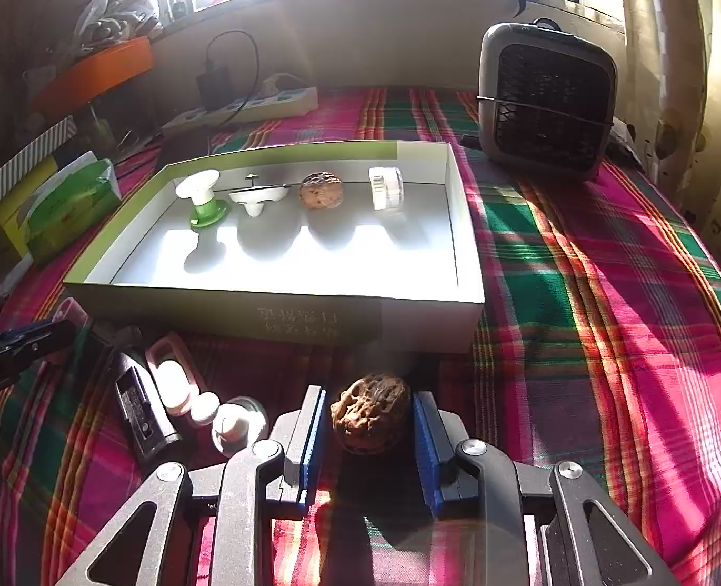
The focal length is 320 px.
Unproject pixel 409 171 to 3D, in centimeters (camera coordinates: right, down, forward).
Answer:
(3.5, -8.9, 22.5)

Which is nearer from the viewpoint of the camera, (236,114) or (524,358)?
(524,358)

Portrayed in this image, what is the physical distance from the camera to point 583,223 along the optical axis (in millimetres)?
198

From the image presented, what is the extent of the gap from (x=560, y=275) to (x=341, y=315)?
132 mm

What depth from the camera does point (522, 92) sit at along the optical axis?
0.641 ft

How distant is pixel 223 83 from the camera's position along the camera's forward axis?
1.272 feet

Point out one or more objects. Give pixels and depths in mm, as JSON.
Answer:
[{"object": "white dish", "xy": [257, 197], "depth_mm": 205}, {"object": "small heater", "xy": [546, 99], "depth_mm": 190}, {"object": "brown walnut", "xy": [372, 413], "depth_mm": 100}, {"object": "green-and-white stand", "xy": [201, 197], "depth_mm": 209}, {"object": "white roll", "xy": [385, 187], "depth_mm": 193}]

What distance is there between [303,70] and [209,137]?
23.5 centimetres

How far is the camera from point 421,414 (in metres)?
0.094

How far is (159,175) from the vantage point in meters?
0.230

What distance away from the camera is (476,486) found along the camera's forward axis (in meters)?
0.066

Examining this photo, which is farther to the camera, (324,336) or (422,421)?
(324,336)

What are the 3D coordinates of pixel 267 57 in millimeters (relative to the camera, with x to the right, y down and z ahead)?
(-167, -420, 448)

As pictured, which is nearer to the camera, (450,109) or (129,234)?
(129,234)

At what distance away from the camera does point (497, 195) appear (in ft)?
0.734

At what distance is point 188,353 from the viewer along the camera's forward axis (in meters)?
0.138

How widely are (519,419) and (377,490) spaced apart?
64 mm

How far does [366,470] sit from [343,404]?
0.030 meters
